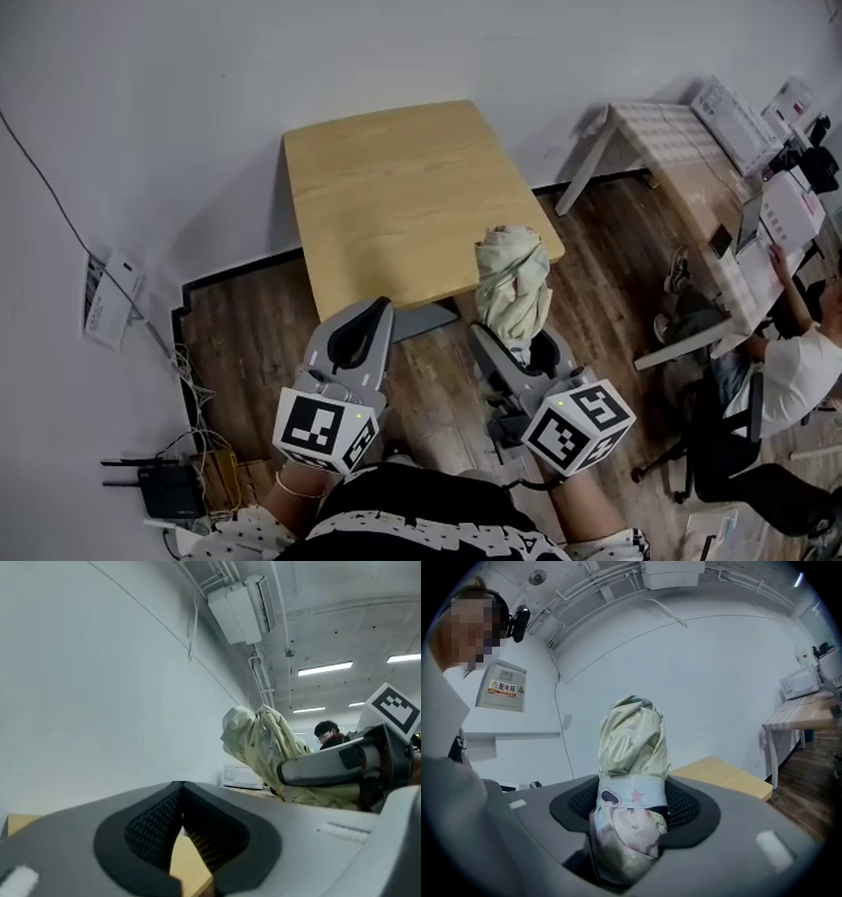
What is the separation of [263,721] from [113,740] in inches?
29.86

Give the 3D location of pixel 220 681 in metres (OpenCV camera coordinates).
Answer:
(0.158, -0.673, 2.147)

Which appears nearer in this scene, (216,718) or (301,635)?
(216,718)

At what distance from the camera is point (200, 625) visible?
1.729 m

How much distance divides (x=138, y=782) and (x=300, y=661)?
447.9cm

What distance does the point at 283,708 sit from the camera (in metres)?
6.136

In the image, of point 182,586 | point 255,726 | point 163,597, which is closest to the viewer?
point 255,726

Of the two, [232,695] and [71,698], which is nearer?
[71,698]

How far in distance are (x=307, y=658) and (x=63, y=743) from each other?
471.2 centimetres

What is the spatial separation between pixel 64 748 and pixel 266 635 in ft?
11.915

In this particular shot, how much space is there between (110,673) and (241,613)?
5.859ft

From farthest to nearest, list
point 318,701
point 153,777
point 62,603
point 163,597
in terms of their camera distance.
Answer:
1. point 318,701
2. point 163,597
3. point 153,777
4. point 62,603

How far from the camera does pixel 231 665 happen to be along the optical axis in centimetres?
278.8

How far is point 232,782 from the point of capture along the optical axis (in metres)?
1.718

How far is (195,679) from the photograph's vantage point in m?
1.481

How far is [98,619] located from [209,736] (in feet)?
4.749

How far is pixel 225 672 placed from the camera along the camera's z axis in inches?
92.72

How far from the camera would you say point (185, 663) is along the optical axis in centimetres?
132.1

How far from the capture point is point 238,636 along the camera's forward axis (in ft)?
6.679

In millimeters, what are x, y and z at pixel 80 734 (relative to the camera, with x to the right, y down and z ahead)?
(-567, 44, 539)

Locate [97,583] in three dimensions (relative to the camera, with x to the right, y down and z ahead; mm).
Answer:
(-626, -848, 491)

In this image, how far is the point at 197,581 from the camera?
1.395 metres

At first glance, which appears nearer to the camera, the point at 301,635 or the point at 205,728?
the point at 205,728
